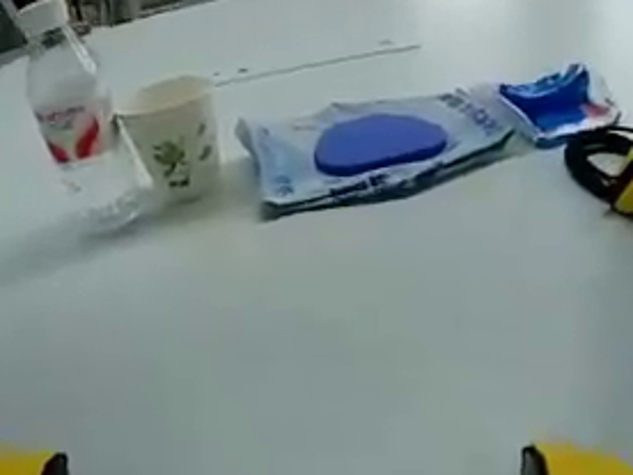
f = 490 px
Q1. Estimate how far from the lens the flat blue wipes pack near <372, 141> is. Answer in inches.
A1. 14.8in, roughly.

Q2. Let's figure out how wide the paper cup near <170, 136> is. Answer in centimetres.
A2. That'd be about 6.1cm.

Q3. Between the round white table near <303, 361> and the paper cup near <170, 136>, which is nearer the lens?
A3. The round white table is in front.

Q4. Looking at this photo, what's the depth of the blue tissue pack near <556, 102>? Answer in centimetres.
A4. Close to 39.5cm.

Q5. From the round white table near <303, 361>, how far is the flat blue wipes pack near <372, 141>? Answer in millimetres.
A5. It's about 204mm.

